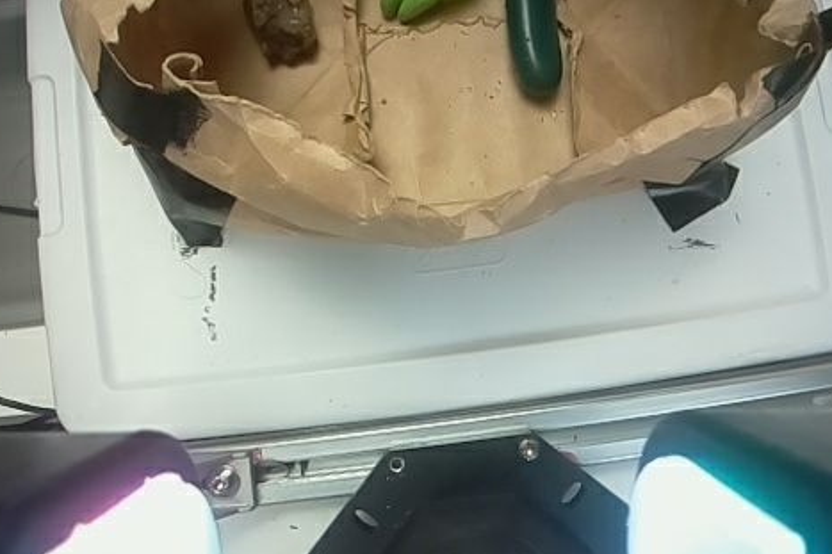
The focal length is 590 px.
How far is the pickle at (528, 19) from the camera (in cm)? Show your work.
True size ≈ 2.4 cm
Edges: (506, 21), (556, 18)
Size in pixels = √((556 − 506)² + (21 − 18)²) = 50 px
Depth = focal length × true size / size in pixels = 590 × 2.4 / 50 = 28.3 cm
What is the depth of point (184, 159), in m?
0.171
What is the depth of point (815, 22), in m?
0.161
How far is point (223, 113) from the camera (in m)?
0.160
